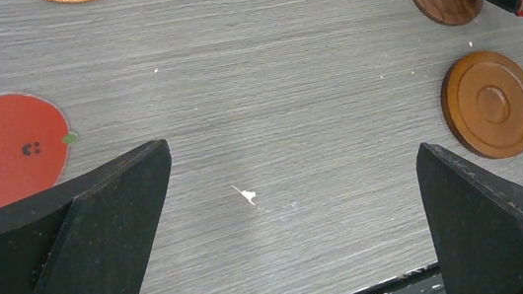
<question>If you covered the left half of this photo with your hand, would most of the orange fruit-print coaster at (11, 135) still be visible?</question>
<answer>no</answer>
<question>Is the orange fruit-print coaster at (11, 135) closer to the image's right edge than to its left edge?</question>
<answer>no</answer>
